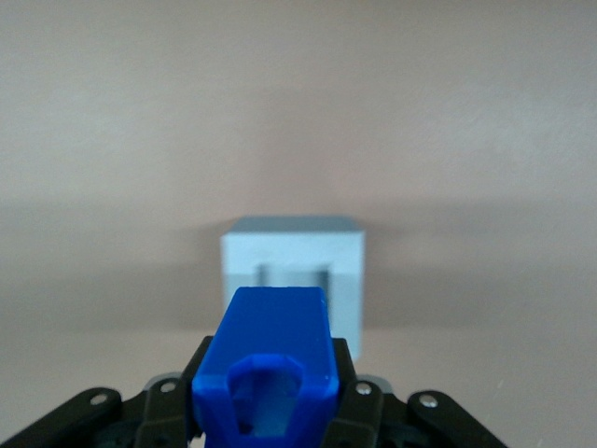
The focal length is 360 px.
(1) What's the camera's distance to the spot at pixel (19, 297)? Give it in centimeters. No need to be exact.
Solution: I'd say 32 cm.
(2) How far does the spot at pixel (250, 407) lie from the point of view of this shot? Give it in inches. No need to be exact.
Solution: I'd estimate 5 in.
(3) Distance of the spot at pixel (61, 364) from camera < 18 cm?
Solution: no
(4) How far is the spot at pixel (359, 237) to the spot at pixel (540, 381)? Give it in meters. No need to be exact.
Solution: Straight line: 0.26 m.
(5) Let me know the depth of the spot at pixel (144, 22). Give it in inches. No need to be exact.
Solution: Around 11 in.
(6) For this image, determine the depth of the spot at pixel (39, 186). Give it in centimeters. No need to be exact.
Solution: About 30 cm.
